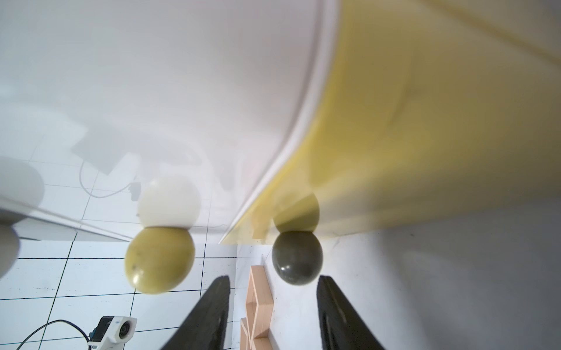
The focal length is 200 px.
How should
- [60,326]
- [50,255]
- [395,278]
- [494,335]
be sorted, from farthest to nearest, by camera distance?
[50,255]
[60,326]
[395,278]
[494,335]

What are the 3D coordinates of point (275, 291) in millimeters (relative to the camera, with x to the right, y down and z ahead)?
(3, 134, 242)

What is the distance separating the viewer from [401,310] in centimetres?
8.8

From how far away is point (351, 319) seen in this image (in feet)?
0.221

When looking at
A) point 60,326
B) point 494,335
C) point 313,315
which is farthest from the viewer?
point 60,326

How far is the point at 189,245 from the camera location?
0.297ft

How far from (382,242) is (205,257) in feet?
1.939

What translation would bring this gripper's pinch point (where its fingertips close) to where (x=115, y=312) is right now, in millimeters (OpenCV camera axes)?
(-397, 271, 397)

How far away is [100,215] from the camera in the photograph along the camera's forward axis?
3.10 inches

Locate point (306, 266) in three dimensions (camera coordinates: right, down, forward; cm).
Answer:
(1.6, 4.1, 9.4)

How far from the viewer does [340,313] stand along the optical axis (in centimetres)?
7.0

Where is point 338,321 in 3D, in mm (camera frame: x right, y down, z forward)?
(23, 48, 69)

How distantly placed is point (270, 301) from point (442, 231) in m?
0.222

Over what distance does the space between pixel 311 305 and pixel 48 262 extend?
2.256 feet

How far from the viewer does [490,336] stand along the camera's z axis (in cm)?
6.0

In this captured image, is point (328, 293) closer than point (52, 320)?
Yes

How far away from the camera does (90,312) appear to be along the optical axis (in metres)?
0.481

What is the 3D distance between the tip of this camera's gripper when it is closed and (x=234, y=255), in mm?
567

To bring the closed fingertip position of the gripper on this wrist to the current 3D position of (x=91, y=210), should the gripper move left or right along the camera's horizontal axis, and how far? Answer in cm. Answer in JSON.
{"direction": "left", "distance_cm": 7.0}

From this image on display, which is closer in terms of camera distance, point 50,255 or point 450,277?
point 450,277

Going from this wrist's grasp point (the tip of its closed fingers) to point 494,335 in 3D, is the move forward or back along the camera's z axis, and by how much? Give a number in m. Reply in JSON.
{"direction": "back", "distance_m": 0.036}

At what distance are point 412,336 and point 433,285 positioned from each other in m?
0.024

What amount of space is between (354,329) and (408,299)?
0.039m

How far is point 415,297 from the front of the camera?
8.2 centimetres

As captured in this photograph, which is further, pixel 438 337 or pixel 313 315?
pixel 313 315

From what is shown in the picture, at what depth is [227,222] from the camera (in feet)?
0.302

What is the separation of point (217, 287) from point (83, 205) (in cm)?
5.8
